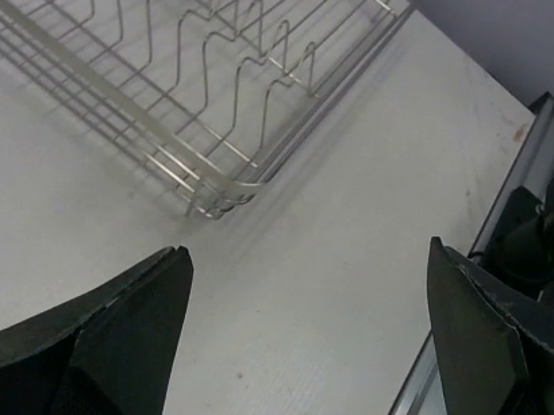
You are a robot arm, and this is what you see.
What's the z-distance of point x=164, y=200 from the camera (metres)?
~0.433 m
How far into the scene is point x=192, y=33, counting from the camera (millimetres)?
~516 mm
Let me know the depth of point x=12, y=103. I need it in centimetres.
~42.4 cm
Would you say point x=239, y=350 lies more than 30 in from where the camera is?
no
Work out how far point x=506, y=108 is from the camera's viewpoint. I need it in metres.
~0.657 m
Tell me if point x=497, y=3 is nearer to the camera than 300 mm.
no
